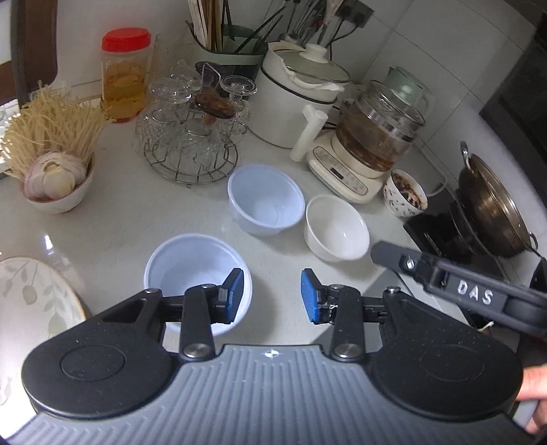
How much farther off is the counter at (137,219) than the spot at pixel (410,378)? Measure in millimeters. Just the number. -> 277
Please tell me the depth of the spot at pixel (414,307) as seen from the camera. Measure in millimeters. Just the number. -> 82
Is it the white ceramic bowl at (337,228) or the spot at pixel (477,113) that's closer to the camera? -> white ceramic bowl at (337,228)
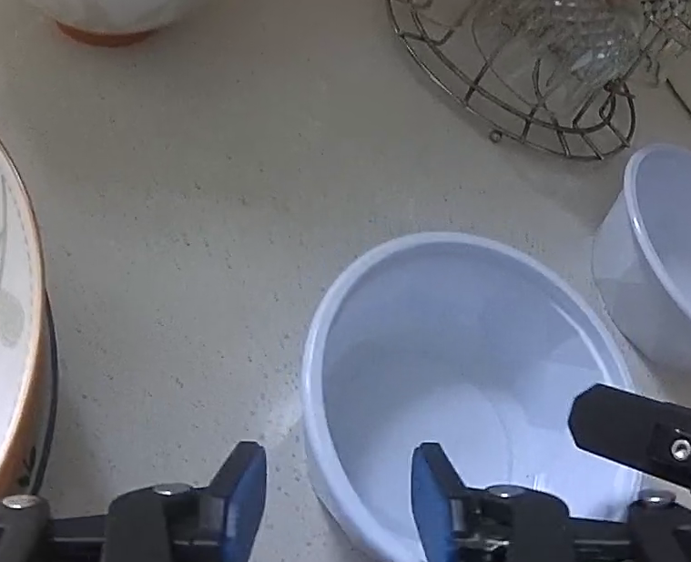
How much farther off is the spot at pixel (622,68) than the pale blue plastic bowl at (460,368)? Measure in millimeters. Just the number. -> 65
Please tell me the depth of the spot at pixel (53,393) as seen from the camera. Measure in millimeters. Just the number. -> 183
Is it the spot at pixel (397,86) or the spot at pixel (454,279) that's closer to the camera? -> spot at pixel (454,279)
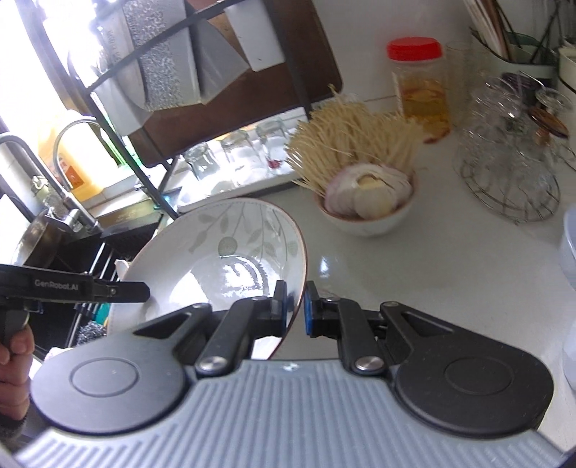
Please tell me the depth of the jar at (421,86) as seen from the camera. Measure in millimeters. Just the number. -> 344
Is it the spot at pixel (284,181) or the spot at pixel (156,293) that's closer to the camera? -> spot at pixel (156,293)
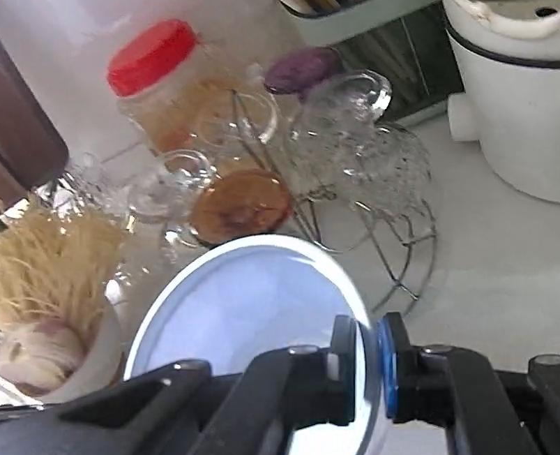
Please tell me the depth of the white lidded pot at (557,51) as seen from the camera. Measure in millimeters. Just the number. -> 241
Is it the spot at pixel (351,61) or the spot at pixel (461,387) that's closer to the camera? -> spot at pixel (461,387)
